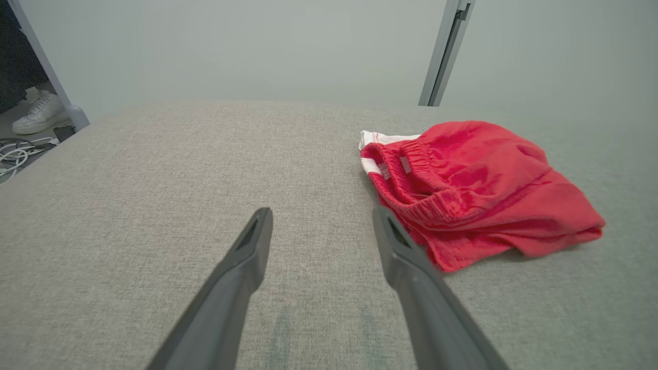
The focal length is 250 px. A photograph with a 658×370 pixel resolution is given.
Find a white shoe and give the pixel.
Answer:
(38,110)

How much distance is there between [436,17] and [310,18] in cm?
29.1

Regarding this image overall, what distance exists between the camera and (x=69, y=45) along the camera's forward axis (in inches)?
22.65

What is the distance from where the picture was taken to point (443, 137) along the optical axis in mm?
218

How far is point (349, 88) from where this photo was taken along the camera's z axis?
0.667 meters

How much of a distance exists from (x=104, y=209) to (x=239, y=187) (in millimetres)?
110

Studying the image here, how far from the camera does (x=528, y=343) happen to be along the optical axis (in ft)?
0.457

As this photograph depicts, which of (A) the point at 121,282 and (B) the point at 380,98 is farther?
(B) the point at 380,98

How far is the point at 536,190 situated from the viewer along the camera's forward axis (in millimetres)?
163

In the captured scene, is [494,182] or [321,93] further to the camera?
[321,93]

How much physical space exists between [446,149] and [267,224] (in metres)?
0.185

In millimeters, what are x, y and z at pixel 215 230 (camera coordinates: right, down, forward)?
(-84, 25, 186)

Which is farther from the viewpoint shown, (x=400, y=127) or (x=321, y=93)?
(x=321, y=93)

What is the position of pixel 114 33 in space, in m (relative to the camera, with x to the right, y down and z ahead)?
(-0.505, -0.387, 0.564)

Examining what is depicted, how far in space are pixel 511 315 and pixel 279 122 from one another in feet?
0.995

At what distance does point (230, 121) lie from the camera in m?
0.327

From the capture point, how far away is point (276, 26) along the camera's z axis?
1.877 ft

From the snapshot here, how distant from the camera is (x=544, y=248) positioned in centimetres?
16.8
